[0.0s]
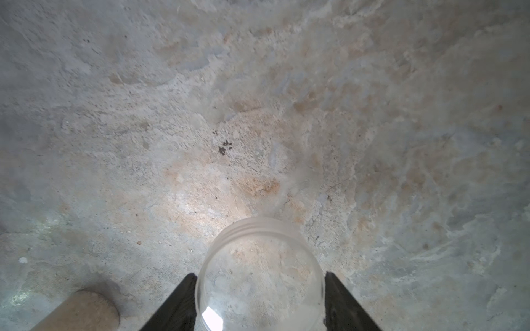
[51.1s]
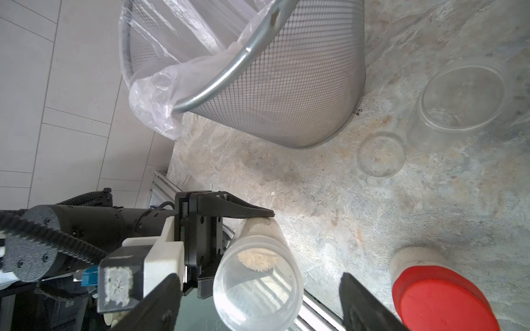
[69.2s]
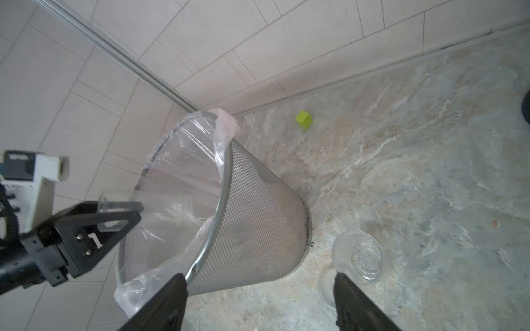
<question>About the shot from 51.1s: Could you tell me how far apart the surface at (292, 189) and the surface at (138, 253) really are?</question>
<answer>0.311 meters.</answer>
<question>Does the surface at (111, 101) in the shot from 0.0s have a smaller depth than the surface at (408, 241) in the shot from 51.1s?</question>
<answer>Yes.</answer>
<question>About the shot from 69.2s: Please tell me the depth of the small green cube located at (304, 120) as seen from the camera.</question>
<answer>0.488 meters.</answer>
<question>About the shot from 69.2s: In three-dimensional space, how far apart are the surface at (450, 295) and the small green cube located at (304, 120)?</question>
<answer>0.397 meters.</answer>
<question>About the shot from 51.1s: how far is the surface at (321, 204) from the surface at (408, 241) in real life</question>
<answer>0.139 meters.</answer>
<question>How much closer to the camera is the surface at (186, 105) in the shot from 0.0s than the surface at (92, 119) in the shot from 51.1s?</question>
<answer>0.390 meters.</answer>
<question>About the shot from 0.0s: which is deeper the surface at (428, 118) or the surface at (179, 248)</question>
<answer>The surface at (179, 248).</answer>
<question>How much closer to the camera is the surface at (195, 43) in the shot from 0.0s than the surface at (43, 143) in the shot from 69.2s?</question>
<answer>0.383 meters.</answer>
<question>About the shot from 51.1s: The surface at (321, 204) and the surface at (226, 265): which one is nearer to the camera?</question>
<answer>The surface at (226, 265).</answer>
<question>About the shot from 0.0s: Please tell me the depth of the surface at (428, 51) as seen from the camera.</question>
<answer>0.121 meters.</answer>
